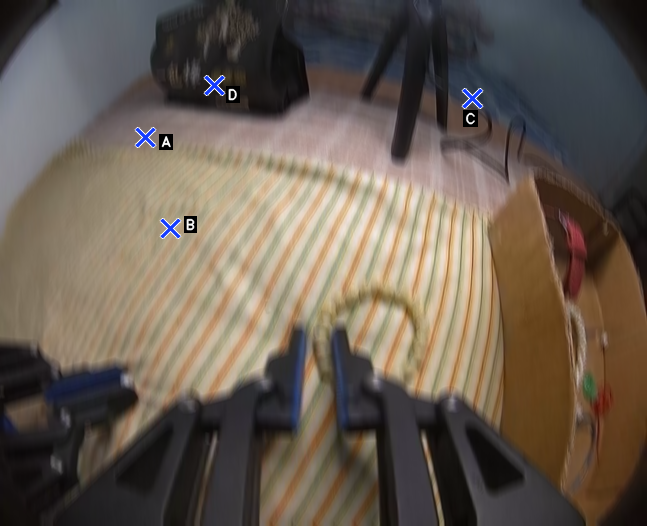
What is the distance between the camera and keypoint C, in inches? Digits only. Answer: 14.1
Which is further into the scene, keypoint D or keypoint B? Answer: keypoint D
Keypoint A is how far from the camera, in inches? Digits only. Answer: 8.2
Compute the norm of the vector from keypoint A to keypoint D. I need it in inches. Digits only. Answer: 3.9
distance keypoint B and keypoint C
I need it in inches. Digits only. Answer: 22.9
